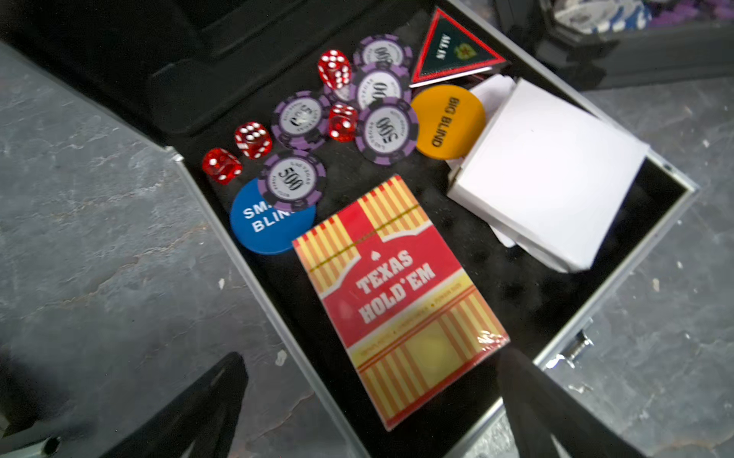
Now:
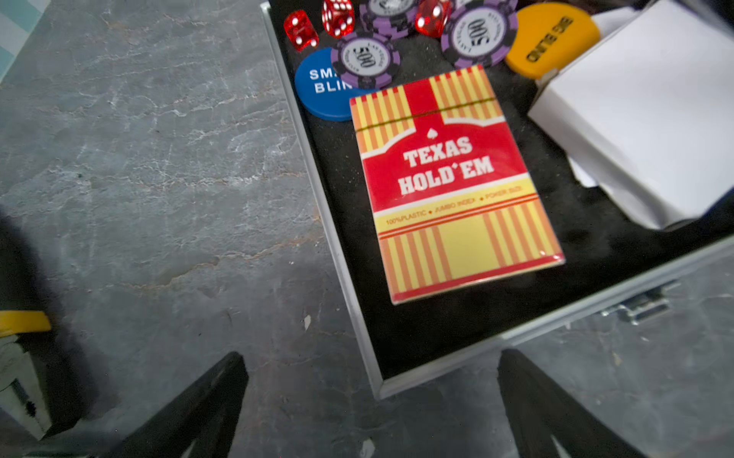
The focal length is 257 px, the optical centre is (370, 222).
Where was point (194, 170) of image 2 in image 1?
[101, 192]
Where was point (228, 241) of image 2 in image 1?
[144, 241]
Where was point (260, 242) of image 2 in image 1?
[172, 234]
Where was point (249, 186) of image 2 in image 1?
[154, 193]
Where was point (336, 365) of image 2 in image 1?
[248, 307]
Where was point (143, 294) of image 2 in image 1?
[75, 305]
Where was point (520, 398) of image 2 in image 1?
on the gripper
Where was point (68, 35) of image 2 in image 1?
out of view
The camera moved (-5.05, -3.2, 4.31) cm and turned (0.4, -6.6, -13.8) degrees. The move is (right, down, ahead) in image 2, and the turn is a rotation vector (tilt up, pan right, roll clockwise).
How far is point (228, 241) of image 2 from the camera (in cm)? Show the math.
Match in image 1: (144, 241)
Lens distortion: small
Corrected for the turn = (144, 241) rotated by (-0.4, 6.6, 13.8) degrees = (193, 195)
Shift in y = 195 - 241 = -46 px
Pixels from centre = 195 - 222 = -27 px
Depth = (focal length × move down - pixels from centre × move ahead) / shift = (257 × (-3.2) - (-27) × 4.31) / (-46) = (-822.4 - (-116.37)) / (-46) = -706.03 / (-46) = 15.3 cm
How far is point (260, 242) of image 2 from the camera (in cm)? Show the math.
Match in image 1: (172, 234)
Lens distortion: small
Corrected for the turn = (172, 234) rotated by (-0.4, 6.6, 13.8) degrees = (218, 194)
Shift in y = 194 - 242 = -48 px
Pixels from centre = 194 - 222 = -28 px
Depth = (focal length × move down - pixels from centre × move ahead) / shift = (257 × (-3.2) - (-28) × 4.31) / (-48) = (-822.4 - (-120.68)) / (-48) = -701.72 / (-48) = 14.6 cm
